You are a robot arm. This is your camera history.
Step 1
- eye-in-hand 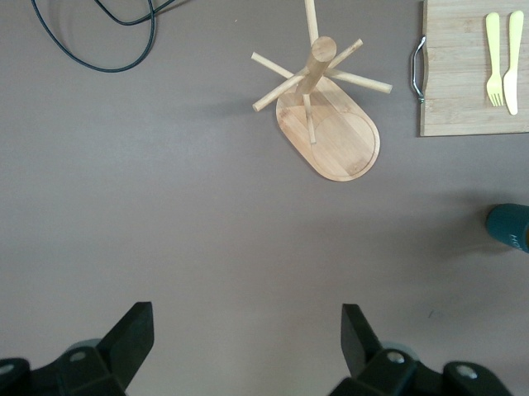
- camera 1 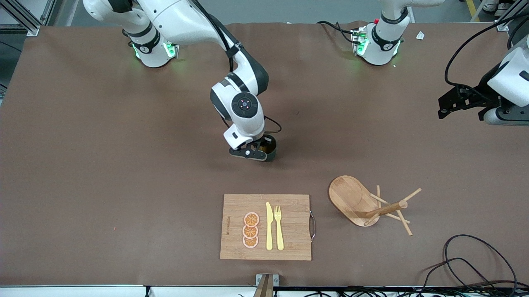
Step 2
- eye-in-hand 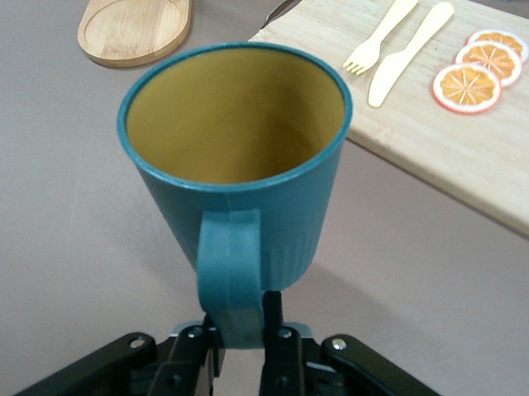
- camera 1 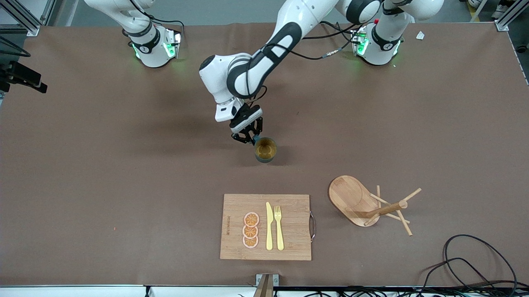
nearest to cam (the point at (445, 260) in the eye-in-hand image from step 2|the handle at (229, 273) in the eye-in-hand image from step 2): the handle at (229, 273) in the eye-in-hand image from step 2
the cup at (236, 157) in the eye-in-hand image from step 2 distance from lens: 177 mm
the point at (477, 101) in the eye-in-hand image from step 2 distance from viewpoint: 288 mm
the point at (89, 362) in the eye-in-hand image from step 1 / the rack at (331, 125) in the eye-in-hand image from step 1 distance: 557 mm
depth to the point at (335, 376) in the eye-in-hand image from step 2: 105 mm
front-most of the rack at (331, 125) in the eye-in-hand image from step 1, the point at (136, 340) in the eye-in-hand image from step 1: the point at (136, 340) in the eye-in-hand image from step 1
